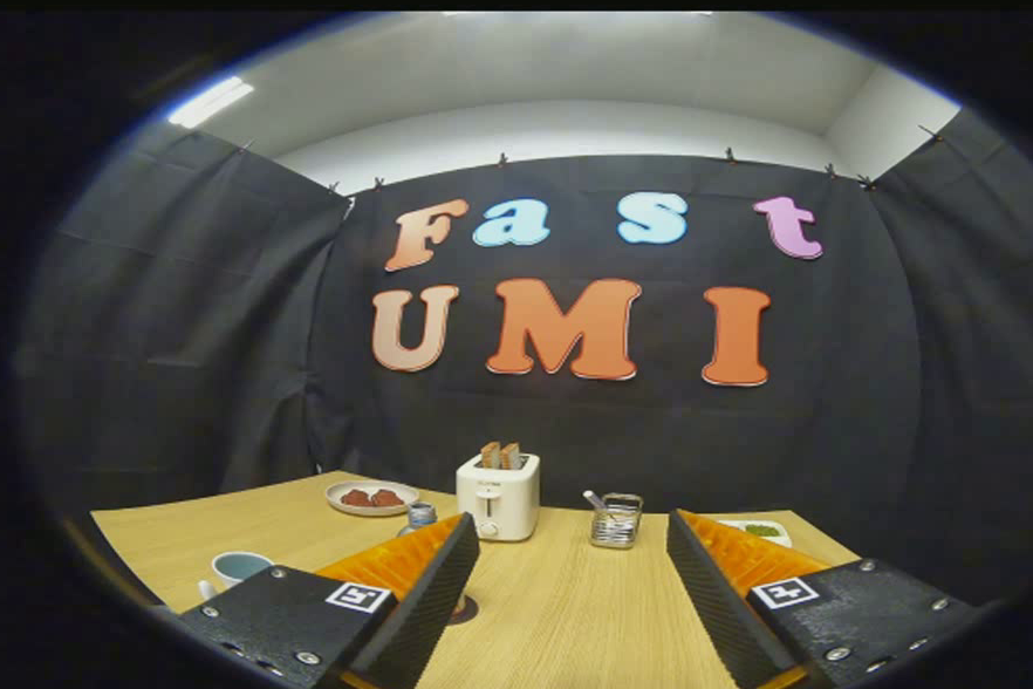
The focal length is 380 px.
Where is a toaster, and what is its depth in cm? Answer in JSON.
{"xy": [499, 496], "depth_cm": 60.5}
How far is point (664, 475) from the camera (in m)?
0.86
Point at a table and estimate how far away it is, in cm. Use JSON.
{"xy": [551, 640], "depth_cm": 34.5}
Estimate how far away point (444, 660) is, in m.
0.28
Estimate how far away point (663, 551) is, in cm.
61.6
